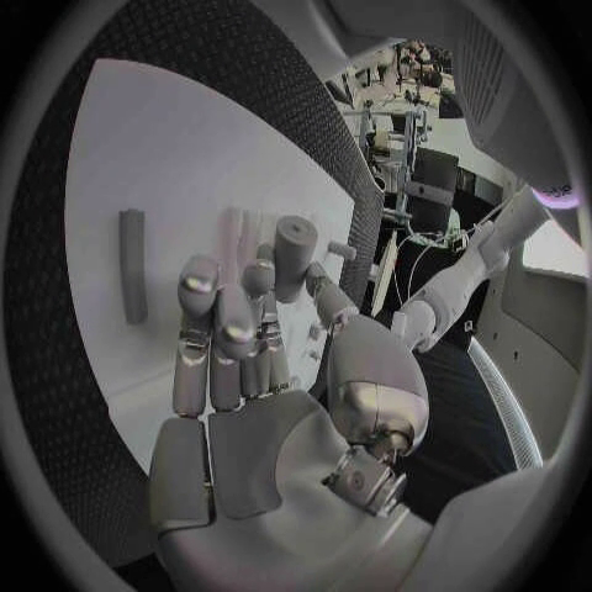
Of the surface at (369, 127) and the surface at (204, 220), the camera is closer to the surface at (204, 220).
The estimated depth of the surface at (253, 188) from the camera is 12.5 centimetres.
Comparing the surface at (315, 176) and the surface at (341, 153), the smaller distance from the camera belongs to the surface at (315, 176).
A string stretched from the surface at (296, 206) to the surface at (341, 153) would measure 14.1 centimetres.
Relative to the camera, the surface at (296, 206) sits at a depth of 17.2 centimetres.
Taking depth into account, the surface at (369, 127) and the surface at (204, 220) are 142.4 centimetres apart.
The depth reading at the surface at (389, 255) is 112.6 centimetres.
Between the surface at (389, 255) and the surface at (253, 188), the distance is 128.0 centimetres.
